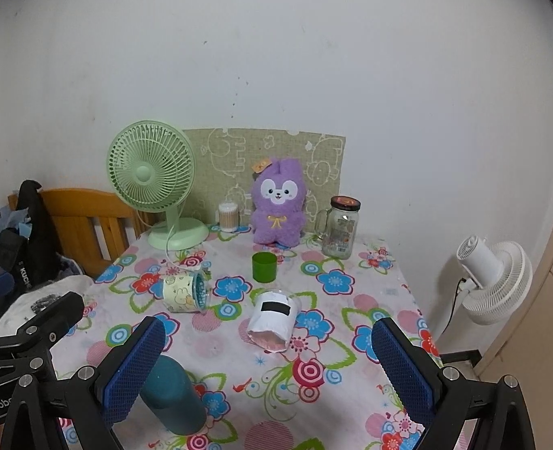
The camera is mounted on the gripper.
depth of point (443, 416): 1.7 in.
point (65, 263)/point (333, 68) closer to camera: Point (333, 68).
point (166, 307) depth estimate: 15.2 in.
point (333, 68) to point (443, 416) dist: 27.3 in.
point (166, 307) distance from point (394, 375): 15.8 in.
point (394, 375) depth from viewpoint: 3.0 in.
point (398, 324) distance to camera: 15.9 in.
